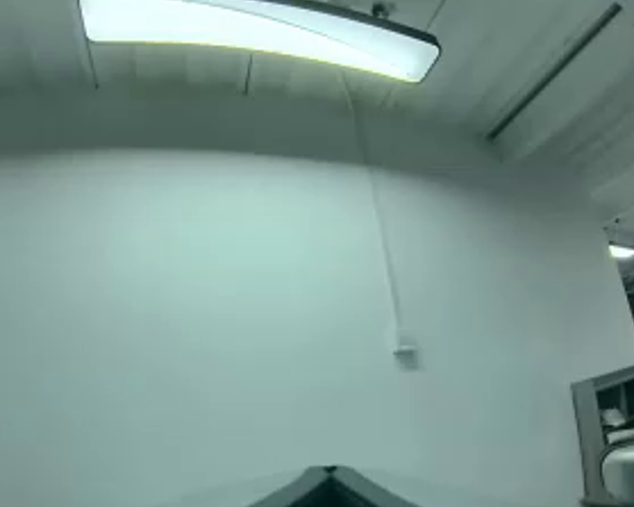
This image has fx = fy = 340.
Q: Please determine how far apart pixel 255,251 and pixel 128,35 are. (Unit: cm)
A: 80.5 cm
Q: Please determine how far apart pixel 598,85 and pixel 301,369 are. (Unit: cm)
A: 188.1 cm
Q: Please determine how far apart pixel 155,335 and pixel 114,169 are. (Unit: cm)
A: 67.0 cm
